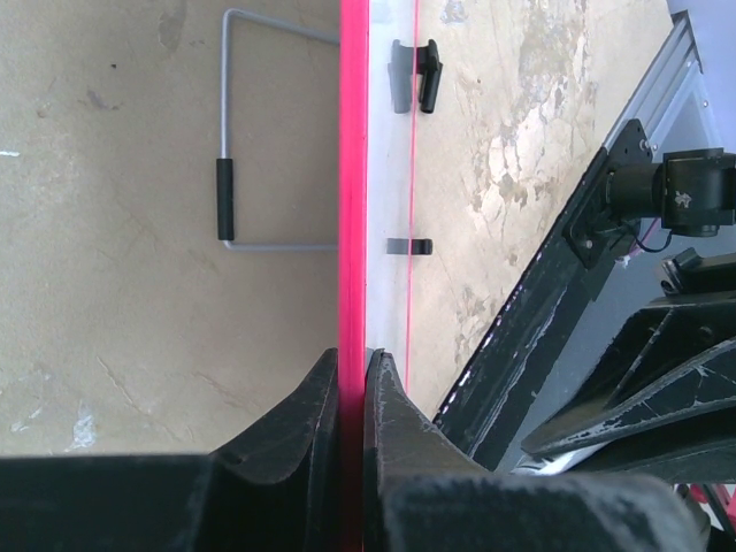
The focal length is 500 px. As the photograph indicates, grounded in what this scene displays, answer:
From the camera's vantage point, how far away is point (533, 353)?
21.49 inches

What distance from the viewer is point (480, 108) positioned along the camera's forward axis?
18.23 inches

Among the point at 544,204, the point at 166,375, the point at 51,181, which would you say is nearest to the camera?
the point at 51,181

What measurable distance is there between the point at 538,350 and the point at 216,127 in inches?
16.21

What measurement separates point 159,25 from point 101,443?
0.25 metres

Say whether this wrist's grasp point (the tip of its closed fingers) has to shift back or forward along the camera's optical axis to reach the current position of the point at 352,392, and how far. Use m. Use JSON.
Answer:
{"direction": "back", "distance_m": 0.040}

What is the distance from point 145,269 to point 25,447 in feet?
0.39

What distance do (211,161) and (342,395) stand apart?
255mm

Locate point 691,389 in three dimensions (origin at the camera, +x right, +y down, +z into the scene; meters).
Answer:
(0.103, 0.036, 0.152)

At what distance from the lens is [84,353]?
292 mm

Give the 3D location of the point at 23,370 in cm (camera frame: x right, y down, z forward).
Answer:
(-19.0, 5.2, 27.5)

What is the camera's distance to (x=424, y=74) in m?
0.41

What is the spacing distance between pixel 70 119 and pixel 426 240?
267 millimetres

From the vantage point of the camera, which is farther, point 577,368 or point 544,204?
point 577,368

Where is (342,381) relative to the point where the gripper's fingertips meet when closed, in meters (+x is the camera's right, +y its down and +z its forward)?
(-0.003, -0.002, -0.038)

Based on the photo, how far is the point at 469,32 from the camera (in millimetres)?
446

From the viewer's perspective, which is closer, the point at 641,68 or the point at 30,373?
the point at 30,373

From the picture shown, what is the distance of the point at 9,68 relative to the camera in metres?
0.26

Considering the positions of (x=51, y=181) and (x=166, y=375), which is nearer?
(x=51, y=181)

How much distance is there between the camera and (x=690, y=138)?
723 mm

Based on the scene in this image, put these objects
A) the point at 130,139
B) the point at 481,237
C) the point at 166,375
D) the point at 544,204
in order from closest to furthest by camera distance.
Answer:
the point at 130,139
the point at 166,375
the point at 481,237
the point at 544,204

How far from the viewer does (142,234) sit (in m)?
0.30

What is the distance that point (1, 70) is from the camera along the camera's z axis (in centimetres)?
25.7

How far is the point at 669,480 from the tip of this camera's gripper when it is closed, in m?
0.12

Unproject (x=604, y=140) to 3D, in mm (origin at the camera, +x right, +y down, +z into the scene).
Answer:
(289, -165, 593)

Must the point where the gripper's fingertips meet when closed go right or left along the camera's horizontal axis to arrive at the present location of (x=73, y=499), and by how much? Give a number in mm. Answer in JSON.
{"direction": "left", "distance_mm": 16}

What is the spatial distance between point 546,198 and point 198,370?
0.40 meters
